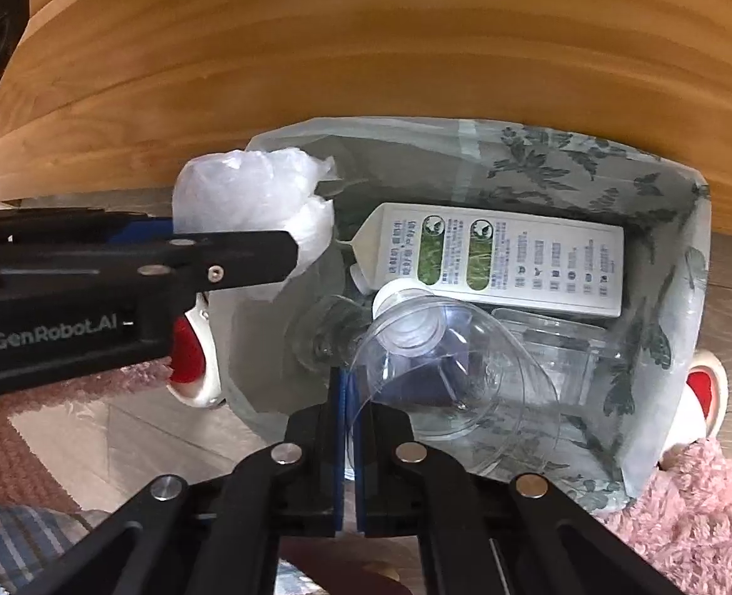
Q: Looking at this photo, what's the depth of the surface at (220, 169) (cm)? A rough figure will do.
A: Approx. 12 cm.
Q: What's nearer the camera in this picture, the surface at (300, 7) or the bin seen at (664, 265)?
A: The surface at (300, 7).
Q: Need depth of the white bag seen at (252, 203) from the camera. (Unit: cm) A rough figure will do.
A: Approx. 13 cm.
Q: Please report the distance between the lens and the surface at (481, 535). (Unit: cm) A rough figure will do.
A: Approx. 6 cm.
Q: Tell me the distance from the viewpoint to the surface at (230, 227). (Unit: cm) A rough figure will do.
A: Approx. 13 cm.
